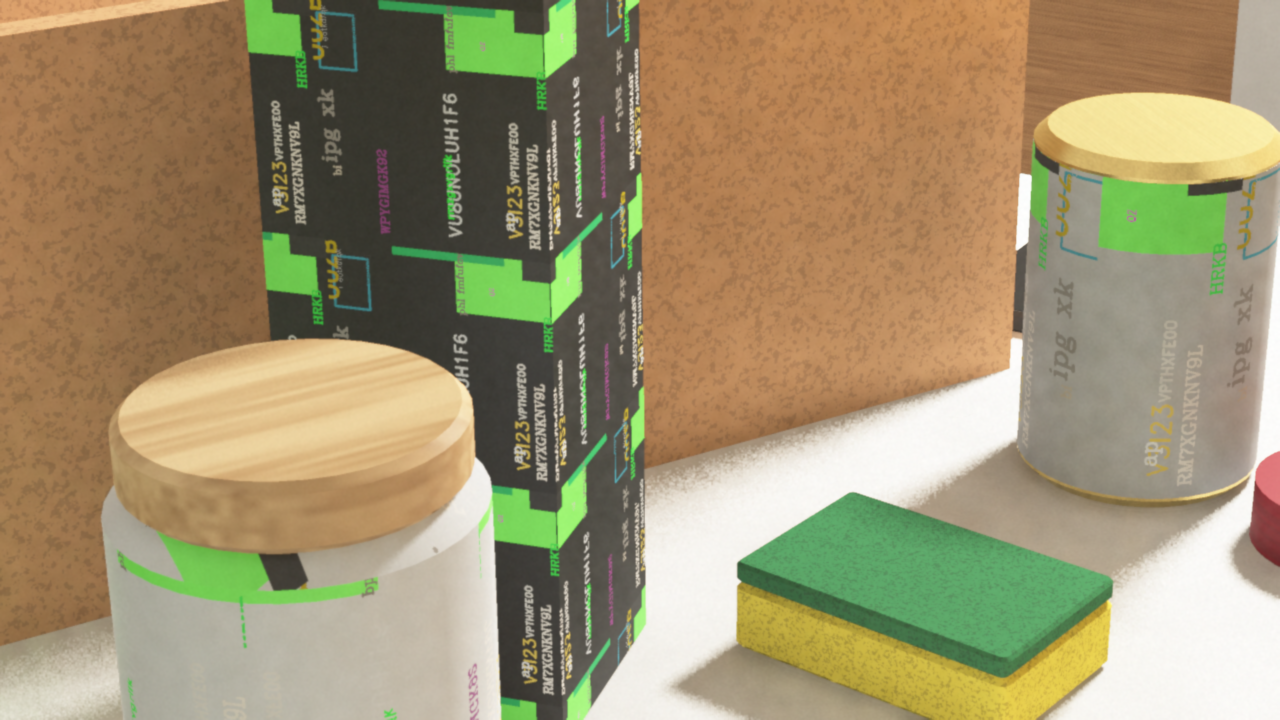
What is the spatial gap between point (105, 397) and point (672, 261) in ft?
0.593

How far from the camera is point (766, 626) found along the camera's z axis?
66.8 cm

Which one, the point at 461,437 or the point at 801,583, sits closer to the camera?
the point at 461,437

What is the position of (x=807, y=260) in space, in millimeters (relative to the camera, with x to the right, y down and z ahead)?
(53, -31, 787)

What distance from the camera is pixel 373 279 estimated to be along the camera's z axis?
596 mm

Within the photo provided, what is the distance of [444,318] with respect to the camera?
1.948 feet

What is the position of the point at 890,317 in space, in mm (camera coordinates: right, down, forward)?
(82, -14, 813)

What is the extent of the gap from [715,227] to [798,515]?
0.092 m

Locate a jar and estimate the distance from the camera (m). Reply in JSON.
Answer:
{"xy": [301, 539], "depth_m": 0.459}

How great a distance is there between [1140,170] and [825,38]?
0.109 metres

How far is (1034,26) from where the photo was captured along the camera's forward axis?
4.010 m

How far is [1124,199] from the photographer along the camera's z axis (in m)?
0.713

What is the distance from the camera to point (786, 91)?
29.92 inches

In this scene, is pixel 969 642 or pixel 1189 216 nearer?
pixel 969 642

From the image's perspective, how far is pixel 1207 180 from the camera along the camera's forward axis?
2.322 ft

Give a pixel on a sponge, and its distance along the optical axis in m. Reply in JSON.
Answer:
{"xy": [923, 612], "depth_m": 0.642}

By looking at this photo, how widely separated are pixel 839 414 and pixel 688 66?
5.53 inches

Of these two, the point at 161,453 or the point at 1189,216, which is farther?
the point at 1189,216

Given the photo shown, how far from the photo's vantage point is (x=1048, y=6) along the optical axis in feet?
13.511
